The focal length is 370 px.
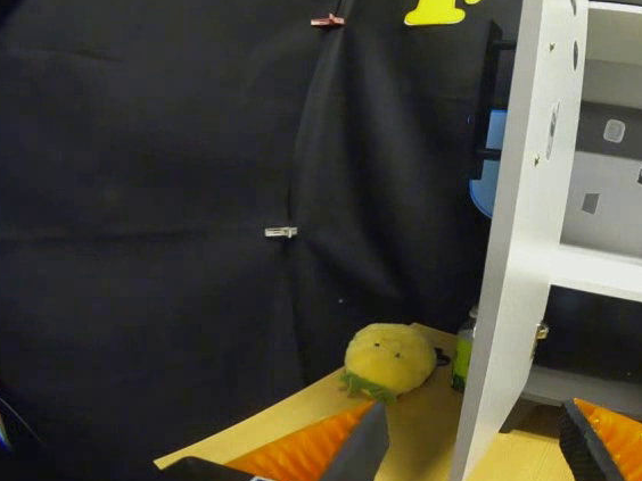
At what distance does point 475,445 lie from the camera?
0.263 metres

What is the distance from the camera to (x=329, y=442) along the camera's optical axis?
119 millimetres

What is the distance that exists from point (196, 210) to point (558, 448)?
0.899m

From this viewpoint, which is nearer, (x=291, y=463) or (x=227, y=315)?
(x=291, y=463)

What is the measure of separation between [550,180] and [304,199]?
81.8 cm

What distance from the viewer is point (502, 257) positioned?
204 mm

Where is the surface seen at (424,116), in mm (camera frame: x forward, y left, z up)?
(835, -237, 353)

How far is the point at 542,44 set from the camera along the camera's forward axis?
168 mm

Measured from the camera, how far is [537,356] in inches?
19.24

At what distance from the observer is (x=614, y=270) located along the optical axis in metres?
0.399

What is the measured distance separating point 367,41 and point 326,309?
0.904m

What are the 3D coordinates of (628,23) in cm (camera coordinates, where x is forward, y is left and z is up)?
(30.7, -41.4, 39.7)

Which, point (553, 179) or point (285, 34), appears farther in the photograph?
point (285, 34)

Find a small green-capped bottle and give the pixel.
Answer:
(463,358)

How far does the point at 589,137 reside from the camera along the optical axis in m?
0.528

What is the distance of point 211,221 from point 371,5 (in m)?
0.846

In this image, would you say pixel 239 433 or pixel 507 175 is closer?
pixel 507 175

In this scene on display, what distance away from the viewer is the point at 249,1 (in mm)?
772
